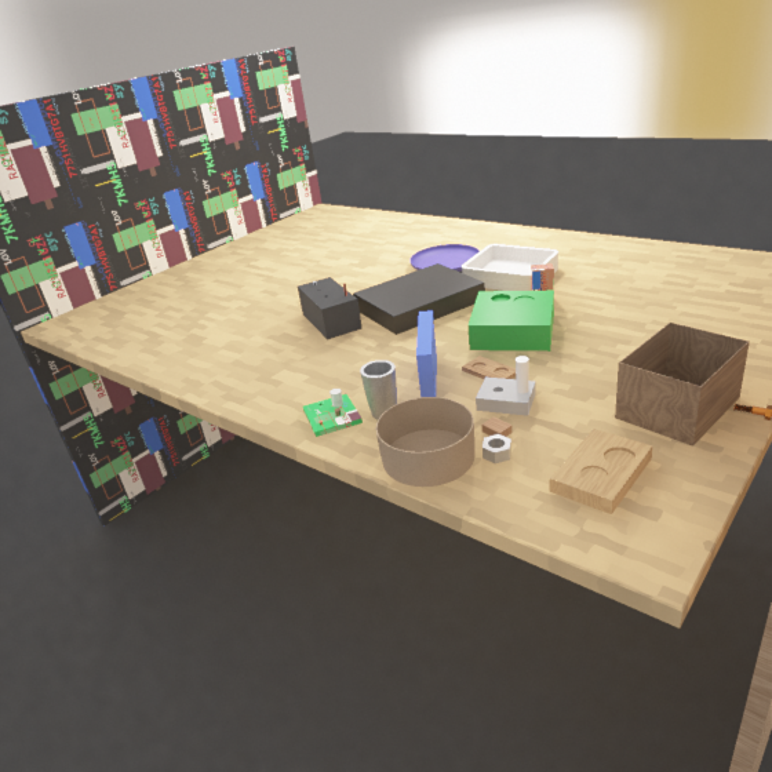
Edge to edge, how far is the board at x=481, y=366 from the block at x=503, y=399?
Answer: 13 mm.
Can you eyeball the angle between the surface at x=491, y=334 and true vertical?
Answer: 0°.
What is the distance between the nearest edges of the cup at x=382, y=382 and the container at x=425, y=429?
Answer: 49 mm.
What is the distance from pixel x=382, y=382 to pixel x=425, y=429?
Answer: 99 mm.
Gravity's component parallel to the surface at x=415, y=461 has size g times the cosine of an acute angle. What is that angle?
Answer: 1°.
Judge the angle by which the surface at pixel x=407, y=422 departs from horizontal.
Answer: 88°.
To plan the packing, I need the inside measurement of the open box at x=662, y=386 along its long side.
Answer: 150 mm.
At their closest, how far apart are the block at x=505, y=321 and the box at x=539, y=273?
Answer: 56 mm.
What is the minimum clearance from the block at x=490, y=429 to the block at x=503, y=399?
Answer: 32 mm.
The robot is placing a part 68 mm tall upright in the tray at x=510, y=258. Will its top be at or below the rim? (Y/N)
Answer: N.
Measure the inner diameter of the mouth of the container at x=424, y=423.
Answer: 136 mm.
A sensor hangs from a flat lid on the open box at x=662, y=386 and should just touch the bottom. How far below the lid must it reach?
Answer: 95 mm.
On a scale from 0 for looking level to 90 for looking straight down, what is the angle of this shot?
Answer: 31°.
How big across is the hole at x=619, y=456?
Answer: 42 mm.
